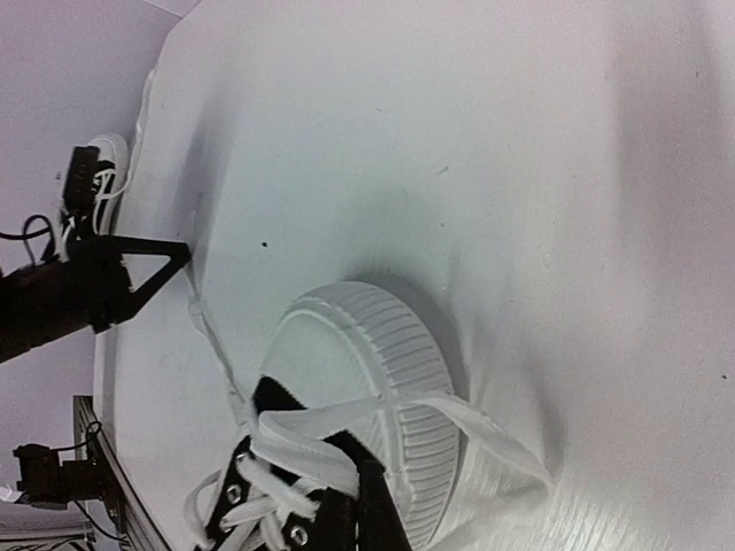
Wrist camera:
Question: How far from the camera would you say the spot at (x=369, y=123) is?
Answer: Roughly 19.6 cm.

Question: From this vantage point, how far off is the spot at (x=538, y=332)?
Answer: Roughly 12.9 cm.

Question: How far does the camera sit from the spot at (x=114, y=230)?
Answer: Roughly 55.5 cm.

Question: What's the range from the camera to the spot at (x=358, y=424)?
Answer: Roughly 12.6 cm.

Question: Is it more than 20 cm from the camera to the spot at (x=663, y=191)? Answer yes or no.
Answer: No.

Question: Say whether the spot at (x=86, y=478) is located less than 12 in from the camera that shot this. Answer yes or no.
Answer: No.

